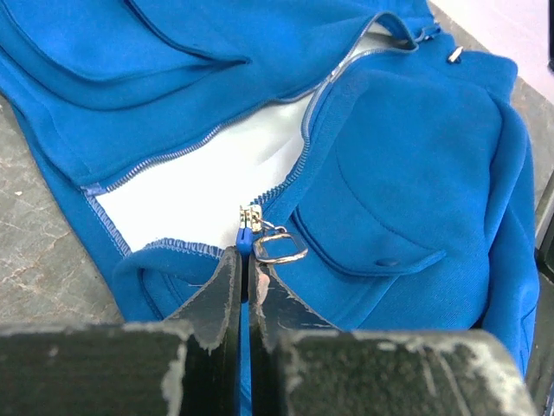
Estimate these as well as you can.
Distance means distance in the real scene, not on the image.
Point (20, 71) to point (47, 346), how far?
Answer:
I'd say 29.2 centimetres.
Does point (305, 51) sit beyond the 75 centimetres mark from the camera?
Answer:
No.
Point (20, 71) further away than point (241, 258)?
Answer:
Yes.
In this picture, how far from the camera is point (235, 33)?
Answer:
The camera is 36.5 centimetres from point (235, 33).
